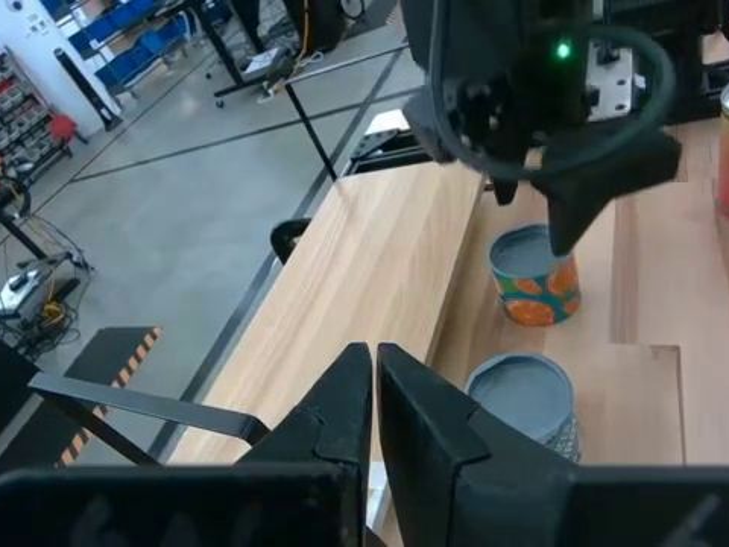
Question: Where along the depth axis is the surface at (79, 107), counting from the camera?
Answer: Looks like 497.2cm.

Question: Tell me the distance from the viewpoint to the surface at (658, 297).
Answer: Estimated at 38.7cm.

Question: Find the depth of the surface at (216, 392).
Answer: Close to 43.3cm.

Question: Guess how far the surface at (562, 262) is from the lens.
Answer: 37.4cm from the camera.

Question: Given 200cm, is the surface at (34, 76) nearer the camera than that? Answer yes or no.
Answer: No

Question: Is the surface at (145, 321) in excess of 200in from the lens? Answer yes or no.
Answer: No

